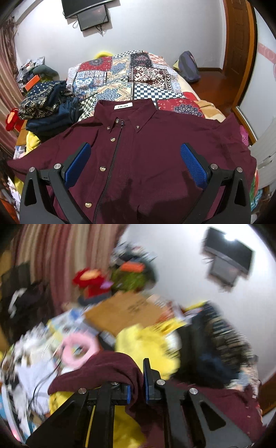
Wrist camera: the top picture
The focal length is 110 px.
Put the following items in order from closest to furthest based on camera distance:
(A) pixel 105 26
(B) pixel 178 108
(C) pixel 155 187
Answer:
(C) pixel 155 187, (B) pixel 178 108, (A) pixel 105 26

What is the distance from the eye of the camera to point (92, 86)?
0.608 metres

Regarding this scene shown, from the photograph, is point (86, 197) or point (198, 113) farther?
point (198, 113)

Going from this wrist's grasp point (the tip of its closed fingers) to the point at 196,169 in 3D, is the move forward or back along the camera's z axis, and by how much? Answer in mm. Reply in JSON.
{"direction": "back", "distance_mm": 59}

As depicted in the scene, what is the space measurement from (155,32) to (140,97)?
125.5cm

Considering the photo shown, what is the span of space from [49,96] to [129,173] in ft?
1.177

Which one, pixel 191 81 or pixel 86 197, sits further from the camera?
pixel 191 81

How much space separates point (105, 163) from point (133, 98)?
26.3cm

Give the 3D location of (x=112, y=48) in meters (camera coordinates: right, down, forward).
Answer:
(-0.297, -0.891, 1.242)

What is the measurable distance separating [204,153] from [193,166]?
0.182 metres

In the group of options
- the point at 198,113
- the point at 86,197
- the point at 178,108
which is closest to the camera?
the point at 86,197

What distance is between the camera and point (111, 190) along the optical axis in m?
0.154

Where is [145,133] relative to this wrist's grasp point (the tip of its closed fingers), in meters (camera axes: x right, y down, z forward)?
(0.030, 0.016, 0.158)

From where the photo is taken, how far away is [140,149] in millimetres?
248

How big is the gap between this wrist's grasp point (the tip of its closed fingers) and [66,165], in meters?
0.084

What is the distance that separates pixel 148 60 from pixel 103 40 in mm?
959

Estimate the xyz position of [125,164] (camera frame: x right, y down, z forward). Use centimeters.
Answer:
(-2.0, 11.0, 21.5)

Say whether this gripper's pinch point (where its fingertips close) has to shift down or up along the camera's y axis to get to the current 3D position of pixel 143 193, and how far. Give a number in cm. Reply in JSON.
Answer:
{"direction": "down", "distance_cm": 11.0}

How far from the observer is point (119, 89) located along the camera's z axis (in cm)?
43.5

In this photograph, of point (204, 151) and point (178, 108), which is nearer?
point (204, 151)

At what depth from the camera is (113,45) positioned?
3.990 feet

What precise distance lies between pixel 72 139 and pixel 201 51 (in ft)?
6.340

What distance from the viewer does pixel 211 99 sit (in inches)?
39.72

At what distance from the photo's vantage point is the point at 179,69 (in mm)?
1285

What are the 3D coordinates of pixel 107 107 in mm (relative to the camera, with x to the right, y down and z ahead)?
(-93, -22, 359)

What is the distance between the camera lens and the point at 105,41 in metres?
1.155

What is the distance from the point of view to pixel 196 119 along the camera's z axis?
0.292 m
